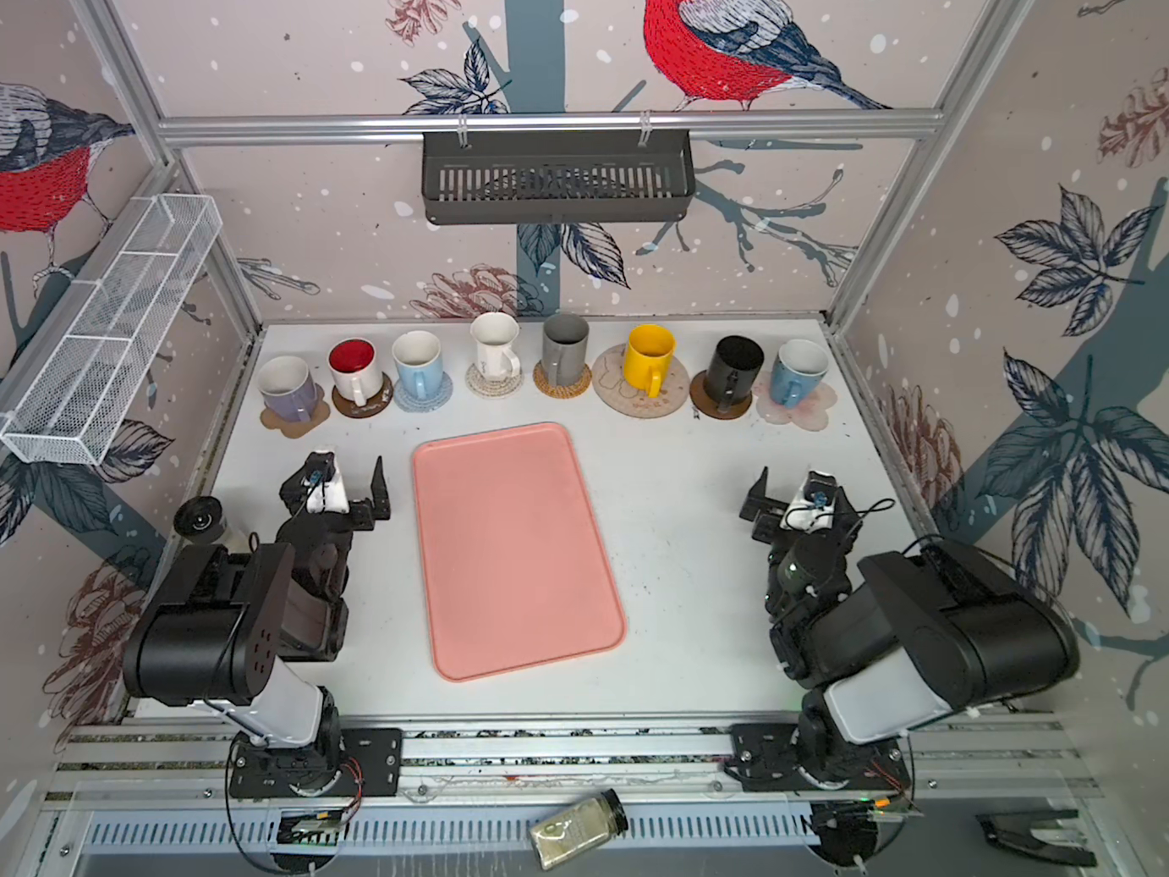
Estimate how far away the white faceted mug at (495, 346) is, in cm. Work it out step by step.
True span ≈ 12.2 cm
Opposite edges: (495, 311), (495, 380)
Span in pixels = 380 − 311 = 69 px
Focal length ≈ 610 px
Distance = focal length × true span ÷ span in pixels = 610 × 12.2 ÷ 69 = 107.9 cm
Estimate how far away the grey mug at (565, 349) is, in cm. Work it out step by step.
True span ≈ 13.0 cm
Opposite edges: (565, 312), (565, 386)
Span in pixels = 386 − 312 = 74 px
Distance = focal length × true span ÷ span in pixels = 610 × 13.0 ÷ 74 = 107.2 cm
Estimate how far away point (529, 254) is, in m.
1.174
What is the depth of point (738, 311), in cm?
127.2
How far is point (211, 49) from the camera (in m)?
0.867
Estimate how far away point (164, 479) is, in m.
0.992
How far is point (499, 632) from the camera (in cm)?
84.0
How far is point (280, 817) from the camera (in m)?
0.715
